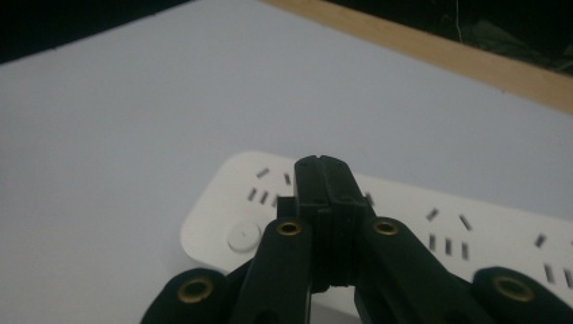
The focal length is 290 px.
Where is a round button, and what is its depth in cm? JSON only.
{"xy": [243, 238], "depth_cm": 12.9}
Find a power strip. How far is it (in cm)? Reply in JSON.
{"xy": [480, 235], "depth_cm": 12.4}
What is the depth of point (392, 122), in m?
0.225
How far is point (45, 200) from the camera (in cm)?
19.2
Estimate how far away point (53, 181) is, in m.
0.203
